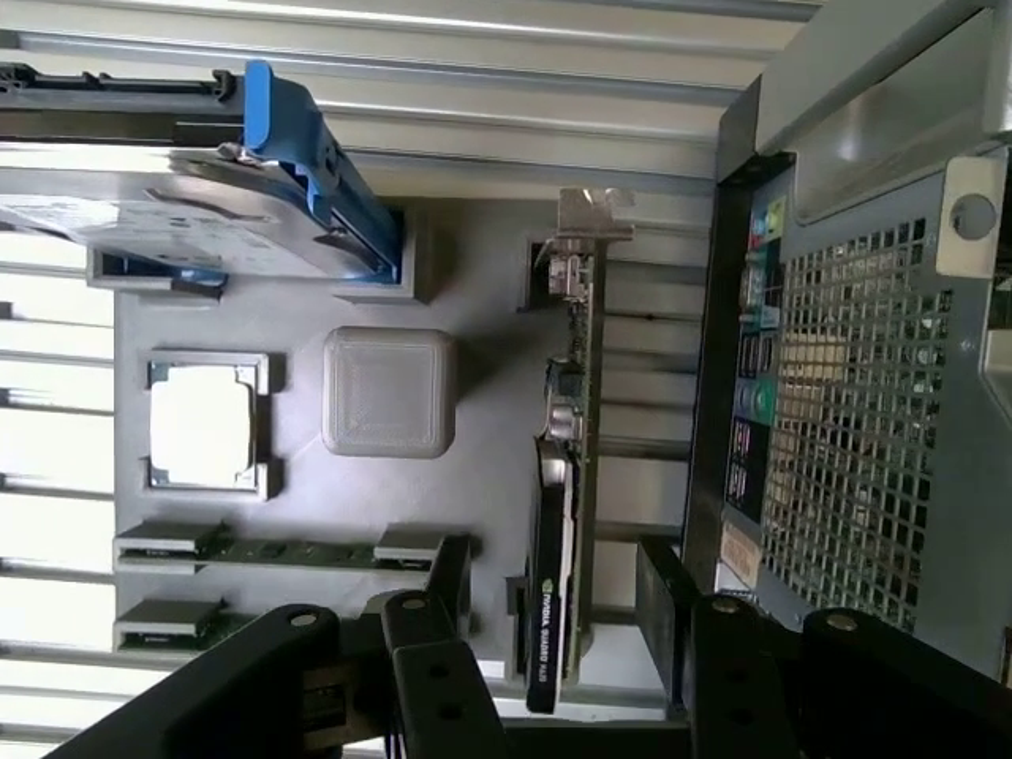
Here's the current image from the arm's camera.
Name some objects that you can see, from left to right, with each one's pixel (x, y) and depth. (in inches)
- gray square plastic box: [389, 392]; 5.4 in
- gray fixture plate: [483, 487]; 11.1 in
- gray metal computer case: [856, 339]; 7.0 in

